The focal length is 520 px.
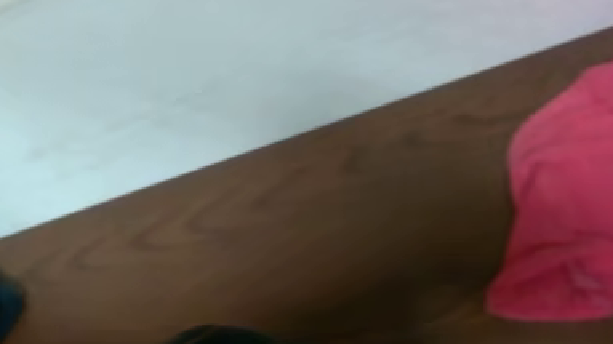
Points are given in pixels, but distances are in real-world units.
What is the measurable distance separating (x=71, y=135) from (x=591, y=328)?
0.671m

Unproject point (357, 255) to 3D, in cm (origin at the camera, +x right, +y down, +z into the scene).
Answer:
(6.2, 10.6, 67.3)

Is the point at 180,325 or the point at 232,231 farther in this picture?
the point at 232,231

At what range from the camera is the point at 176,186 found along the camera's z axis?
0.816 meters

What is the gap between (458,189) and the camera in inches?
27.60

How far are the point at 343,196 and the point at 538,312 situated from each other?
0.271 metres

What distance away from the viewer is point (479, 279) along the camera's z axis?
0.622 meters

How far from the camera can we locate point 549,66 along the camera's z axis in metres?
0.790

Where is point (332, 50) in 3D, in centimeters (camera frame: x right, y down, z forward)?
(3.1, -16.0, 70.8)

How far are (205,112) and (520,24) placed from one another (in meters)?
0.439

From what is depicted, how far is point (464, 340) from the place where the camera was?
22.95 inches

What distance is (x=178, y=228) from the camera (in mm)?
765

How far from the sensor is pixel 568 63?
78.2cm

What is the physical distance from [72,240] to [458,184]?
0.587 metres

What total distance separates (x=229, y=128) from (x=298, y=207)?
0.510 feet

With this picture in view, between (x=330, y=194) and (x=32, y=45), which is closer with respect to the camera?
(x=32, y=45)

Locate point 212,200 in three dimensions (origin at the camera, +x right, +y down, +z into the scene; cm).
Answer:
(-14.5, 4.4, 78.3)

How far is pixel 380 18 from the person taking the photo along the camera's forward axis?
2.265 ft

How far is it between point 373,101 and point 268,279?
1.009 feet

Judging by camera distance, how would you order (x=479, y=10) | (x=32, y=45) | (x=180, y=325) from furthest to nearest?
(x=479, y=10) → (x=180, y=325) → (x=32, y=45)

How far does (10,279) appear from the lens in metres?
0.779

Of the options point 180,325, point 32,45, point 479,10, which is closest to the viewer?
point 32,45

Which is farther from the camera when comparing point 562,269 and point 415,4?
point 415,4
